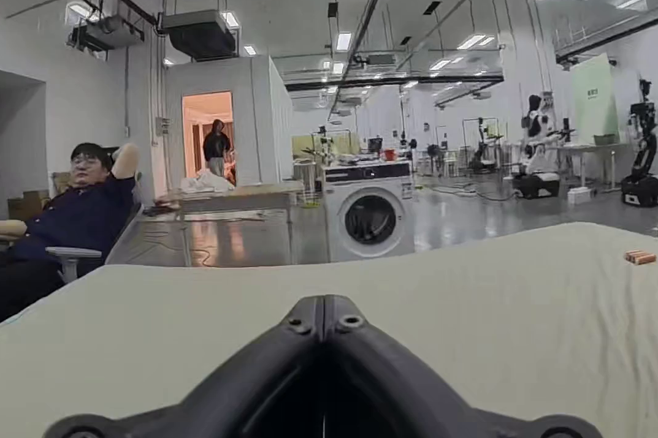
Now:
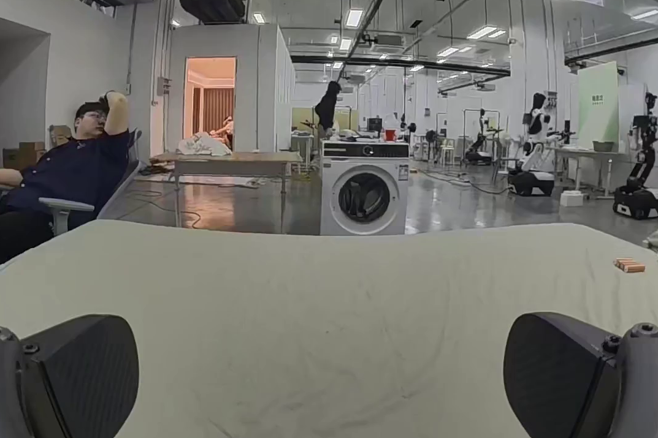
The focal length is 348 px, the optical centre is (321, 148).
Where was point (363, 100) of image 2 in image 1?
[362, 122]
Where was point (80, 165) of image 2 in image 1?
[83, 211]
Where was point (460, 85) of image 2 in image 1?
[456, 96]
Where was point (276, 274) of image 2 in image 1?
[289, 304]
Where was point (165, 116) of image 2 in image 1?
[166, 155]
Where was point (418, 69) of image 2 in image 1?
[413, 85]
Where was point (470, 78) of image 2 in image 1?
[465, 87]
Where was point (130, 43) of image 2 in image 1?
[125, 86]
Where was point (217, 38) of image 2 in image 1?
[210, 74]
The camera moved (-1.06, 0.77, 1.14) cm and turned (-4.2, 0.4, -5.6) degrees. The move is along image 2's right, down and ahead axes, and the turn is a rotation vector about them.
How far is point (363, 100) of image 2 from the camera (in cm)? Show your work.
In image 1: (362, 122)
Lens distortion: small
With the camera's turn undone = (362, 122) rotated by (4.2, -0.4, 5.6) degrees = (363, 100)
Parallax in x = 363 − 363 = 0 px, too small to triangulate
Estimated depth ≈ 869.3 cm
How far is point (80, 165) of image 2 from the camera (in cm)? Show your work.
In image 1: (83, 211)
Lens distortion: too large to triangulate
Estimated depth ≈ 131.3 cm
